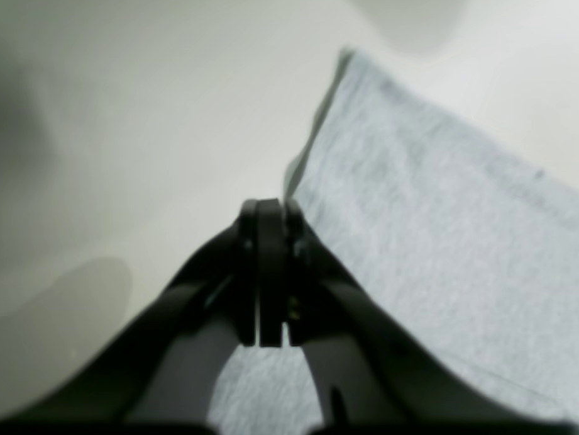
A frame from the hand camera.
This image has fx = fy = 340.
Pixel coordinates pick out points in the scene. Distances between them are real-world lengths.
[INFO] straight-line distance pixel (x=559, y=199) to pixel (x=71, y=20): 44.9 cm
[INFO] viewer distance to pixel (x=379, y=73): 30.6 cm
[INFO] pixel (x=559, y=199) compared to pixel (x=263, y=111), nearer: pixel (x=263, y=111)
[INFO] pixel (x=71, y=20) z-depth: 24.6 cm
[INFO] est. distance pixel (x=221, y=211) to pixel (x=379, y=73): 18.5 cm
